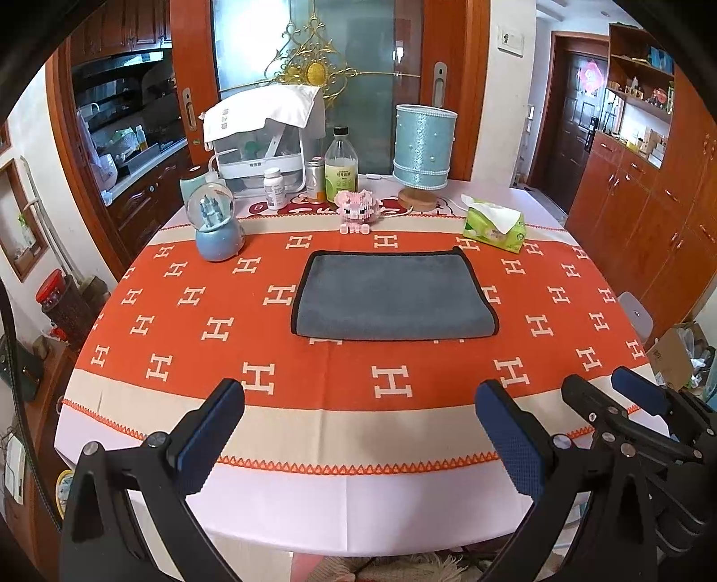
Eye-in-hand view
Which is farther from the spot the photo was taken from, the spot at pixel column 392, row 339 or the spot at pixel column 146, row 198? Answer in JSON. -> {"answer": "spot at pixel column 146, row 198"}
Along the viewing direction, how far away is the spot at pixel column 446, row 165? Measure in metres. Round it. Answer in JSON. -> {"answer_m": 0.54}
How far back from the lens is the spot at pixel column 529, row 216? Measure in metres. Round it. Answer in JSON. -> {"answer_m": 0.64}
does the spot at pixel column 575, row 185 sit closer to the lens than the spot at pixel column 207, row 484 does
Answer in JSON. -> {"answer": false}
What's the range from the camera to the spot at pixel column 399, row 338? Measure in metres. Round it. Answer in JSON. -> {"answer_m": 0.37}
